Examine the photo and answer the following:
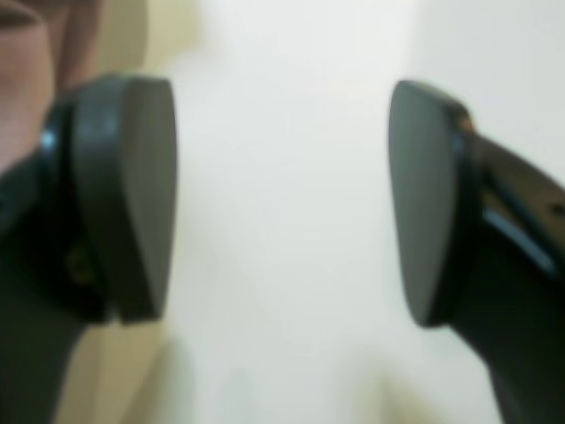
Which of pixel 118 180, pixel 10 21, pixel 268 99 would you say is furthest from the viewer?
pixel 268 99

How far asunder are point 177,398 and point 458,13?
0.176 m

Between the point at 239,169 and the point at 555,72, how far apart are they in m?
0.133

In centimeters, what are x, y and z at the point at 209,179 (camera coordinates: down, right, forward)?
(-1.1, -2.5, 19.9)

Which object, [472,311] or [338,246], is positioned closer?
[472,311]

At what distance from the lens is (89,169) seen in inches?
3.18

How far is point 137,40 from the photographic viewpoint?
8.06 inches

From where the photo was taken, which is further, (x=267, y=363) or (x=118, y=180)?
(x=267, y=363)

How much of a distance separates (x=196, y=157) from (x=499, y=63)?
0.408 feet

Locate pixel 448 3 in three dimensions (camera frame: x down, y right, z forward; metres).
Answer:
(-0.084, 0.067, 0.228)

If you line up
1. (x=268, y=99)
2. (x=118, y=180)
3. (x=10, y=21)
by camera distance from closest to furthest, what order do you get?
(x=118, y=180)
(x=10, y=21)
(x=268, y=99)

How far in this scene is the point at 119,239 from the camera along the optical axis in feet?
0.280

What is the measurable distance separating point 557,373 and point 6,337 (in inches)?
2.68

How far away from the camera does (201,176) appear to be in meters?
0.199

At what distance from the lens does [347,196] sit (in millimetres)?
205

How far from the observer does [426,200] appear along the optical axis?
9.4cm

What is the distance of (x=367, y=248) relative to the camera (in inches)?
7.95

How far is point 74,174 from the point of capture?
81mm

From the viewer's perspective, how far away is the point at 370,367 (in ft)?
0.630

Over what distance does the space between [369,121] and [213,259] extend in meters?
0.076

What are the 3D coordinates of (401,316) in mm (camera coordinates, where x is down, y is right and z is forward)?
(34, 40, 198)

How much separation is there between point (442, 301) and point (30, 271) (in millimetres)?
61

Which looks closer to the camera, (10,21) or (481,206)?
(481,206)
